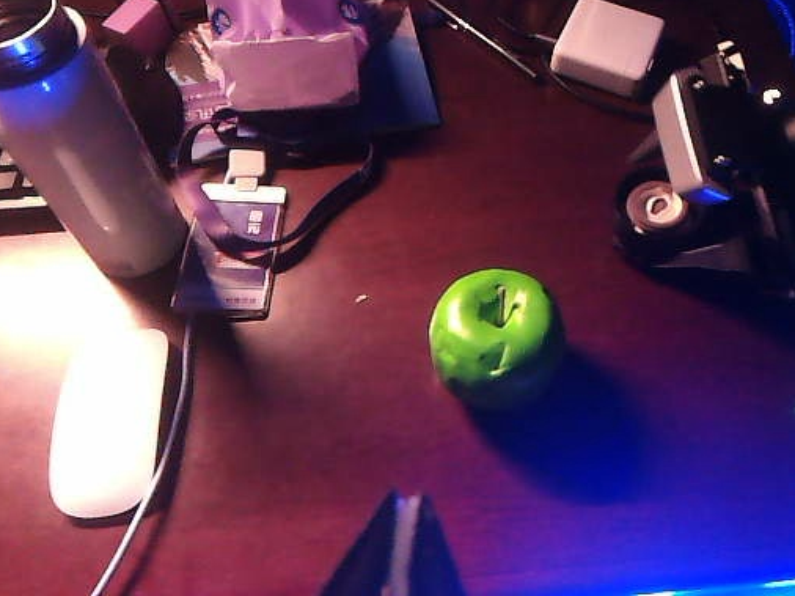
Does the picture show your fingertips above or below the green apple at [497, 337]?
below

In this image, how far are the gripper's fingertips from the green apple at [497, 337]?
11.9 inches

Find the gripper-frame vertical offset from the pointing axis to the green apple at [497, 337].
down by 6.7 inches

